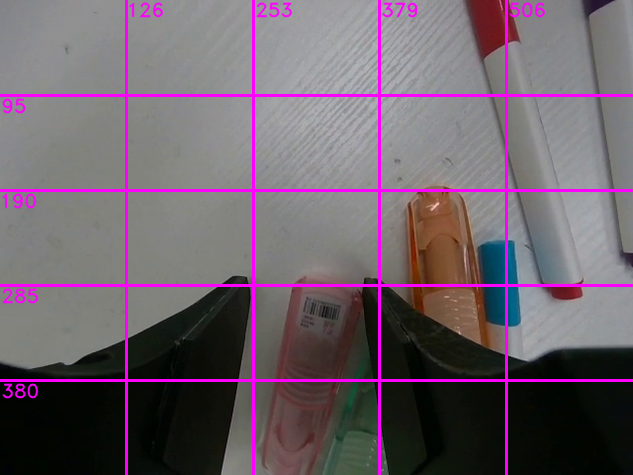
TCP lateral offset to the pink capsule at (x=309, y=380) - 0.2 centimetres right.
